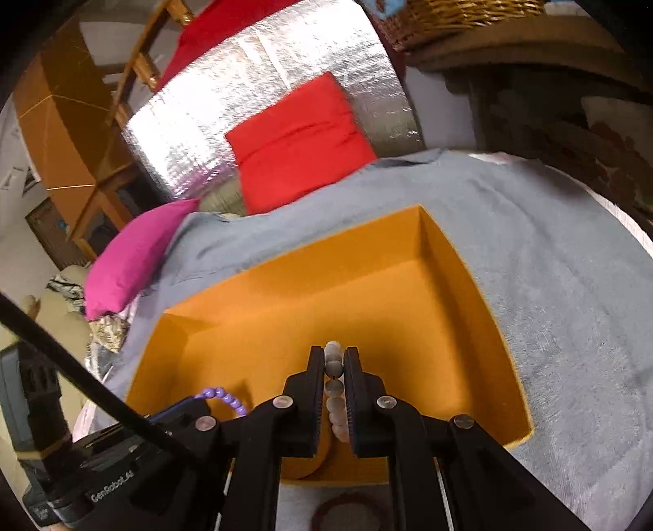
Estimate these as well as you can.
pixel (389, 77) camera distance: 56 cm
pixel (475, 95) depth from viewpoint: 56 cm
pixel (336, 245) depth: 24 cm
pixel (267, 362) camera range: 24 cm
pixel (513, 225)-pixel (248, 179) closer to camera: pixel (513, 225)
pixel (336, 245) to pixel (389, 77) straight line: 72 cm
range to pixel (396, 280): 24 cm
